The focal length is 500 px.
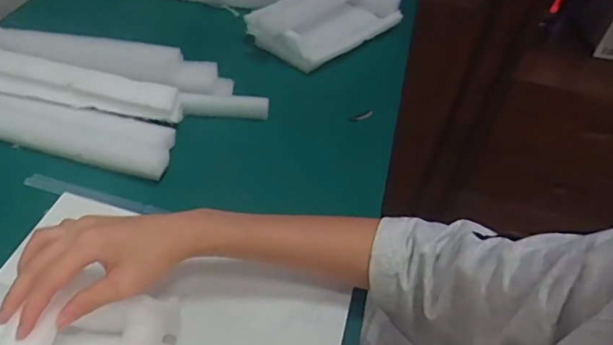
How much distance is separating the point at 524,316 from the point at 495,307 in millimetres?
36

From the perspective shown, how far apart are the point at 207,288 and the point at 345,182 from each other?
0.23 metres

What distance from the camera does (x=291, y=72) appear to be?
674mm

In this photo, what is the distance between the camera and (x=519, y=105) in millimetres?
1065

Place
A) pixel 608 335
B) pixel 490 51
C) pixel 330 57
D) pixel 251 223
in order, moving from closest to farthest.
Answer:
pixel 608 335, pixel 251 223, pixel 330 57, pixel 490 51

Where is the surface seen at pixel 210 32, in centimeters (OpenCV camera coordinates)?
(-14.2, -20.6, 71.7)

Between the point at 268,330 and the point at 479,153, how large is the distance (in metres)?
0.87

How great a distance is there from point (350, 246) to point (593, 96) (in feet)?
2.92

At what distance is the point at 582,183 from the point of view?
1.16 metres

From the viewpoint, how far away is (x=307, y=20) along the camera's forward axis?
2.244ft

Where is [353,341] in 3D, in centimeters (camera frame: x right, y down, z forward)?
(3.9, 14.3, 43.8)

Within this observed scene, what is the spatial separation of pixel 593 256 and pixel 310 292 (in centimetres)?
23.5

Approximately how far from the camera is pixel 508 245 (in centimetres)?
34.3

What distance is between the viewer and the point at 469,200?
1.28 meters

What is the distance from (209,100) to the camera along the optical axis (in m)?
0.59

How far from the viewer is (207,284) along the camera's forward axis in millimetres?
440

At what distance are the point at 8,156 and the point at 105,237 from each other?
271 millimetres

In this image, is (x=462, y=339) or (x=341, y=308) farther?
(x=341, y=308)

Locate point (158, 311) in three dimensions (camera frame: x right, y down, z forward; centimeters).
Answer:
(-10.8, 10.1, 36.2)

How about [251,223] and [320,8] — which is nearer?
[251,223]

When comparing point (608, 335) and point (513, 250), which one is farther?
point (513, 250)

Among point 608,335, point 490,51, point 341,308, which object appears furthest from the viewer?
point 490,51

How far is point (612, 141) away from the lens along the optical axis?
1077mm
